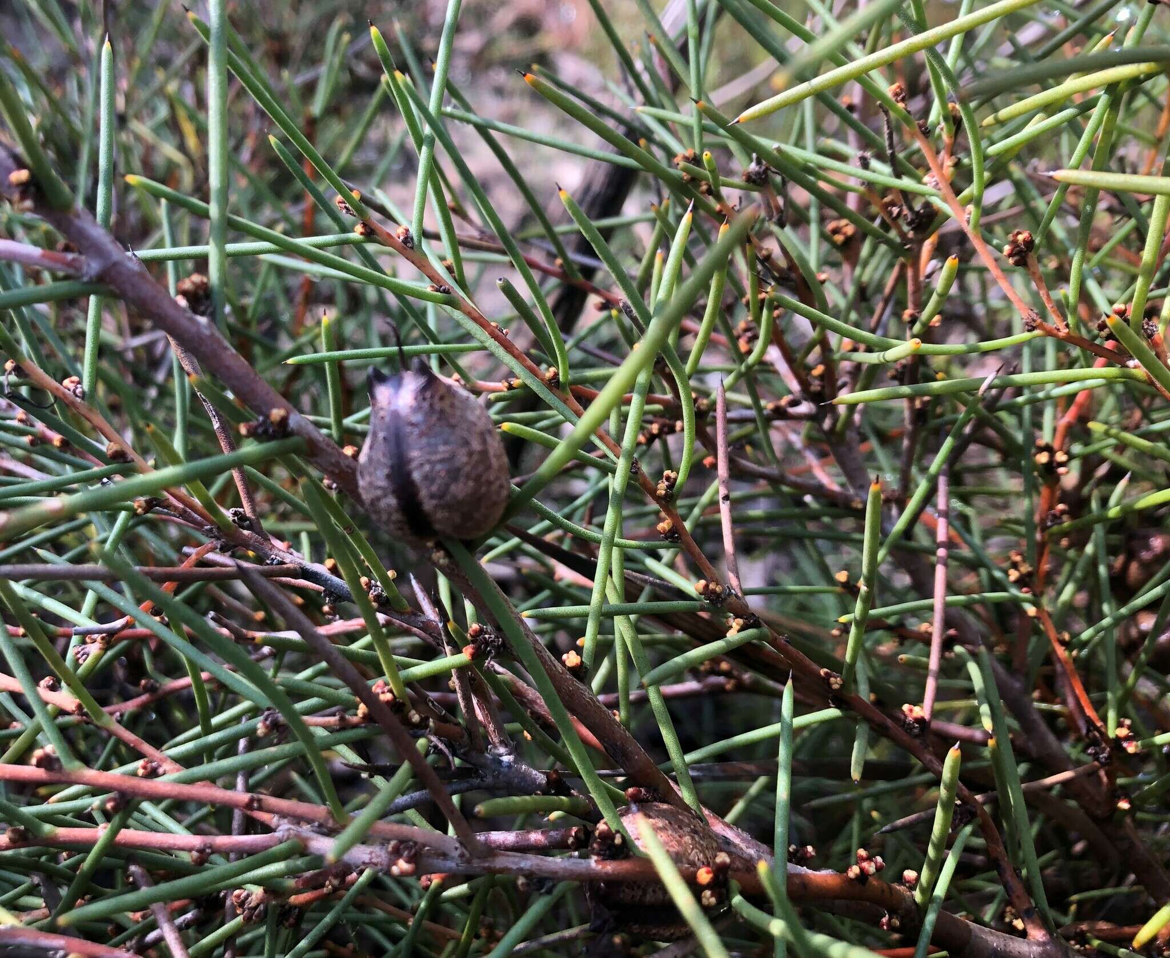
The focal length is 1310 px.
> From this vantage point, how far off is the brown seed capsule at 431,457?
about 16.8 cm
> Looking at this photo, what's the depth of point 408,475?
about 16.8 cm
> How far apart, point to point, are point 385,432 and the brown seed capsule at 431,457?
about 0.7 cm
> Distance of point 385,432 from the lens?
about 16.9 cm
> If I'm looking through this camera, how far away is point 452,478?
about 16.8 cm
> what depth is point 459,481 at
about 16.8 cm
